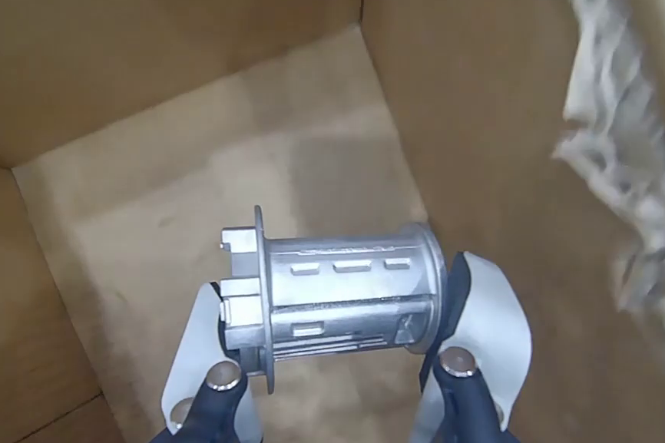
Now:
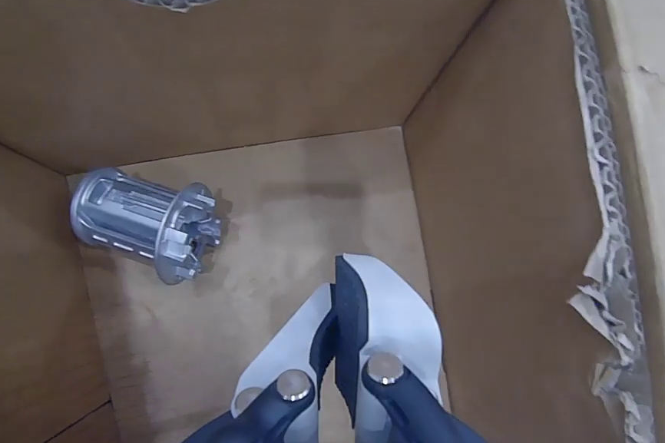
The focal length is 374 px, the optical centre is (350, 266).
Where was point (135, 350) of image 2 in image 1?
[115, 339]
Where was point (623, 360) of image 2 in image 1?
[654, 244]
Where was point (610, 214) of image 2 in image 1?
out of view
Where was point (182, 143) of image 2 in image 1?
[106, 107]
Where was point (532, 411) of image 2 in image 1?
[551, 347]
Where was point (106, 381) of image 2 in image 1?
[93, 374]
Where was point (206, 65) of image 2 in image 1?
out of view
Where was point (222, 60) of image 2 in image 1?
out of view
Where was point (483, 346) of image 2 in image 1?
hidden
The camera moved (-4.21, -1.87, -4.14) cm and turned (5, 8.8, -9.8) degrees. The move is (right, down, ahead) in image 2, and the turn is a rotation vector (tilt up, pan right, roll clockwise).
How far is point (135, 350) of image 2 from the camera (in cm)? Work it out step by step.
Same point in image 1: (115, 339)
Lens distortion: small
Corrected for the turn = (115, 339) rotated by (-5, -8.8, 9.8) degrees = (6, 332)
Shift in x = 6 - 135 = -129 px
Pixels from centre = 6 - 350 = -344 px
Depth = (focal length * move right - pixels from centre * move ahead) / shift = (374 * (-4.21) - (-344) * (-4.14)) / (-129) = (-1574.54 - 1424.16) / (-129) = -2998.7 / (-129) = 23.2 cm
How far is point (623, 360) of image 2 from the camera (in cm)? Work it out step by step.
Same point in image 1: (654, 244)
Lens distortion: too large to triangulate
Depth ~ 11.5 cm
